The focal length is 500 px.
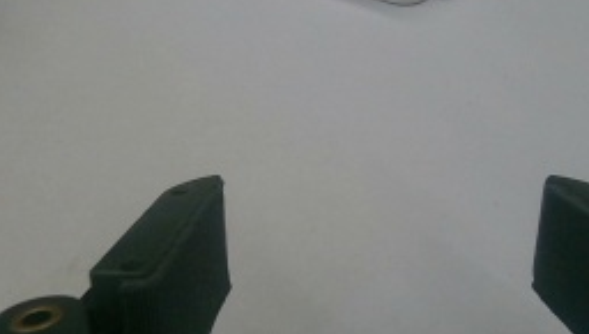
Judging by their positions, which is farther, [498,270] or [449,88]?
[449,88]

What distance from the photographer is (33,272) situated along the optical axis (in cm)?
17.3

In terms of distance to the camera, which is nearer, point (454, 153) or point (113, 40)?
point (454, 153)

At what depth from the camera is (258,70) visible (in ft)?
0.835

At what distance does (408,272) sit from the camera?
16.9cm

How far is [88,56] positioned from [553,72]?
0.239m

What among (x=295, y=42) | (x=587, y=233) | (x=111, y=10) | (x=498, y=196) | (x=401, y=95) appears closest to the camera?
(x=587, y=233)

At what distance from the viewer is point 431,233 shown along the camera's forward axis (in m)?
0.180

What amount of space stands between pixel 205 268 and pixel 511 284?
0.121m

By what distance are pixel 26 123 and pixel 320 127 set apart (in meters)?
0.130

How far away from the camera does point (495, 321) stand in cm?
15.5

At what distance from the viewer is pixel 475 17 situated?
289 millimetres

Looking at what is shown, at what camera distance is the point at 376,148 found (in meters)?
0.213

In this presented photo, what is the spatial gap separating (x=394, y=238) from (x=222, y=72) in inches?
5.01

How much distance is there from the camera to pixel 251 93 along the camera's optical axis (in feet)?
0.792

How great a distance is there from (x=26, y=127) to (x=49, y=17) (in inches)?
3.91

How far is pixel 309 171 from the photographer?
0.204 m

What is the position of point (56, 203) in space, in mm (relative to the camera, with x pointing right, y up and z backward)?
(-90, -14, -195)

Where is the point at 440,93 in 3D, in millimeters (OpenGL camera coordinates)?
(71, 36, -238)

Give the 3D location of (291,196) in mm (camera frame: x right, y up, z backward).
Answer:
(-1, -12, -195)

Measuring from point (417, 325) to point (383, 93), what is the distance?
0.120 meters

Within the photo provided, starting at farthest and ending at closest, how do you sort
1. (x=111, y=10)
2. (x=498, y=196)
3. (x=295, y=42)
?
(x=111, y=10), (x=295, y=42), (x=498, y=196)
